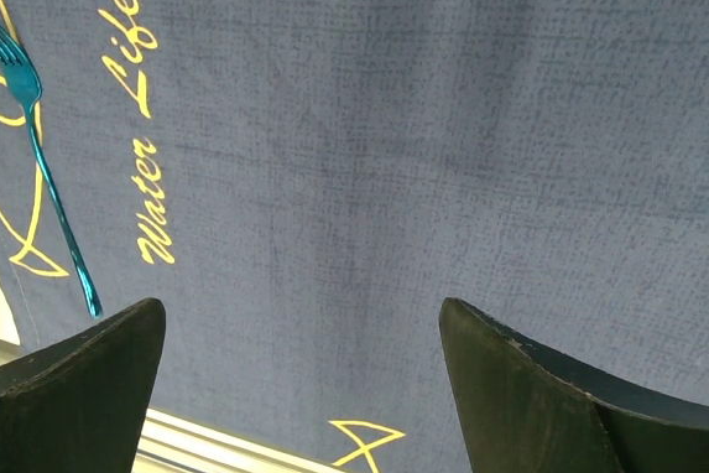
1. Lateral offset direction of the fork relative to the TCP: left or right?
left
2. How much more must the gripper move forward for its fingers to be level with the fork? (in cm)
~15.9 cm
